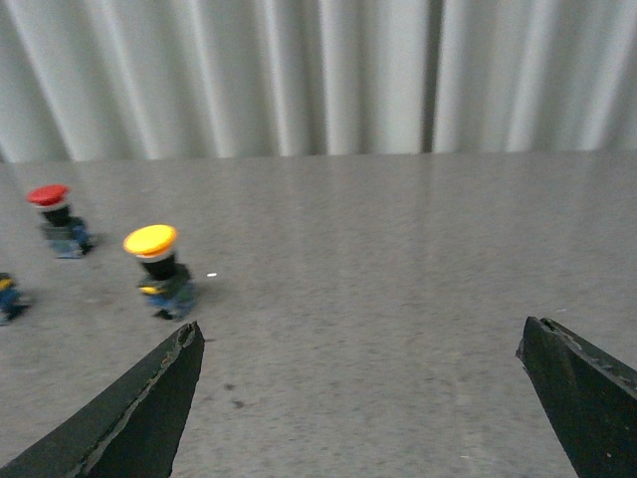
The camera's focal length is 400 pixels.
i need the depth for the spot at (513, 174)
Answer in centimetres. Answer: It's 56 cm away.
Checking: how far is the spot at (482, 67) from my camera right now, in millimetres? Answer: It's roughly 601 mm from the lens.
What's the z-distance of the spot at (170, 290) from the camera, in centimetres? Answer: Close to 33 cm.
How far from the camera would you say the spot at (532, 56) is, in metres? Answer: Roughly 0.57 m.
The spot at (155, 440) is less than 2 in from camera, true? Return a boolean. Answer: False
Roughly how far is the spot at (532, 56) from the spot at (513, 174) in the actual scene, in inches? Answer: Just about 7 in.
